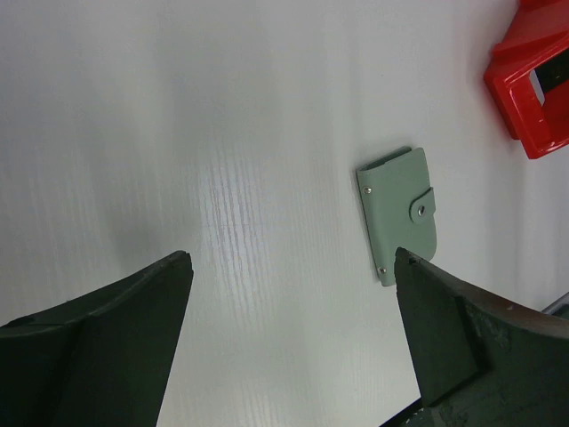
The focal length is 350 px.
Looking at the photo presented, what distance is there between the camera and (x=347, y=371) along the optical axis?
29.3 centimetres

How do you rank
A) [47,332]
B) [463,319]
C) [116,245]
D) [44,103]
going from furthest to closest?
[116,245], [44,103], [463,319], [47,332]

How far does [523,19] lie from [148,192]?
0.433 meters

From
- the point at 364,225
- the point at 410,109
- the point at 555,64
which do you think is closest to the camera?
the point at 364,225

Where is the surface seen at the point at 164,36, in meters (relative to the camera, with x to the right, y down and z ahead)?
(-0.070, -0.098, 0.191)

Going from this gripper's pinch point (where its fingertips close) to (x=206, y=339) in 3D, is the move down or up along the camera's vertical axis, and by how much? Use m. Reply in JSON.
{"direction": "down", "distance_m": 0.060}

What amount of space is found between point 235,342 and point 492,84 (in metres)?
0.356

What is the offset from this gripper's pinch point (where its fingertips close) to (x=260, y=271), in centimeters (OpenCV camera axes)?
(-2.0, 2.0, 8.9)

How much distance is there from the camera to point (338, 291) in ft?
0.918

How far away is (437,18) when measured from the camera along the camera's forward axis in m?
0.323

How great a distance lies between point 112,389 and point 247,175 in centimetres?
15.9

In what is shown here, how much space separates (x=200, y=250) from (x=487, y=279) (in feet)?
1.184

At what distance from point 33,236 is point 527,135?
0.448m

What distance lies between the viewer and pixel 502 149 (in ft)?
1.342

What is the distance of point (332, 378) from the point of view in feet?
0.932

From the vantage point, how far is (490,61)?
0.378 metres

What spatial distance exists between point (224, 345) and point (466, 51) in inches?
14.20

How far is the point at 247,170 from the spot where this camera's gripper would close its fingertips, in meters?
0.095

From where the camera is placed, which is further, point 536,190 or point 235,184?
point 536,190

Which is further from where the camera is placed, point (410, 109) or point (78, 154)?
point (410, 109)

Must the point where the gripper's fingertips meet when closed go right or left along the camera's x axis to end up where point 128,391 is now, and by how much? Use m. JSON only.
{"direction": "left", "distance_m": 0.044}

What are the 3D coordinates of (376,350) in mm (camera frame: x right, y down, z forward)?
(79, 123, 312)

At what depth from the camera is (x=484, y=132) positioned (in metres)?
0.383

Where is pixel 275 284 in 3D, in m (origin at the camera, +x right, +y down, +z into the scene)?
(-0.010, 0.049, 0.245)

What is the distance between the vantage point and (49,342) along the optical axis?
2.47 inches

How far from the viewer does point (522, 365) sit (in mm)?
64

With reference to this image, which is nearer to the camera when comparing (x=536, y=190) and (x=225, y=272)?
(x=225, y=272)
